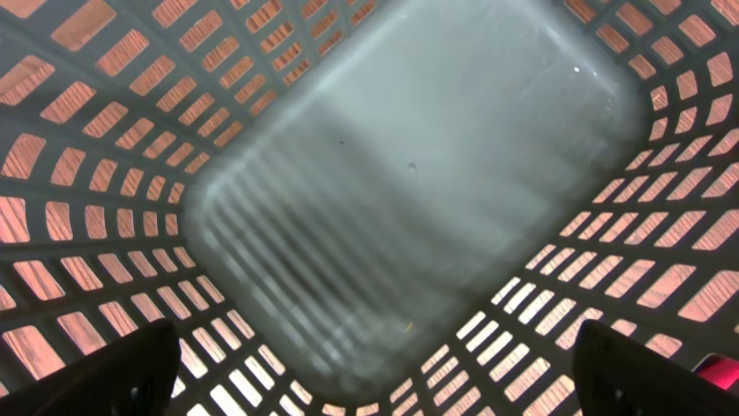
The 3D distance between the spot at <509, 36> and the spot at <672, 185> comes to 0.173 metres.
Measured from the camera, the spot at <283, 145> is 0.317 metres away.
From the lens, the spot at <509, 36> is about 0.314 metres away.
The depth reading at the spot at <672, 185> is 0.223 metres.
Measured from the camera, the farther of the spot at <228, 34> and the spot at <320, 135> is the spot at <320, 135>.
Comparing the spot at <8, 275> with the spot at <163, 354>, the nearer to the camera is the spot at <163, 354>.
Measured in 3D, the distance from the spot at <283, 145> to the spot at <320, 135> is 0.032 metres.
